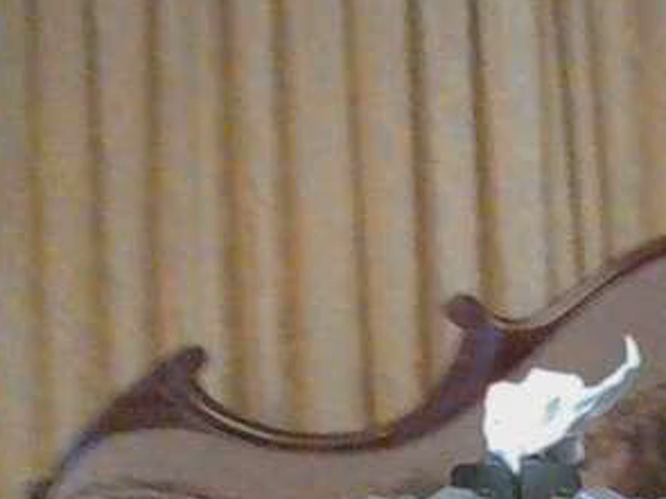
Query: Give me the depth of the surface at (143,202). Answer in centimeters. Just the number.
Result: 243.6
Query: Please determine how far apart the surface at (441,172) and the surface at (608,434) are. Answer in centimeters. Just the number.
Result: 100.2
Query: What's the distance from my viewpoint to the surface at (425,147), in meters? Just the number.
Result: 2.231
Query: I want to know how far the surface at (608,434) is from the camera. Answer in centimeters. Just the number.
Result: 134.6
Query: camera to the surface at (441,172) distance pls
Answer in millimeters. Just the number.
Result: 2208
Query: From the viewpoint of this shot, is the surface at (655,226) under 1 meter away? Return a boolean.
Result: False
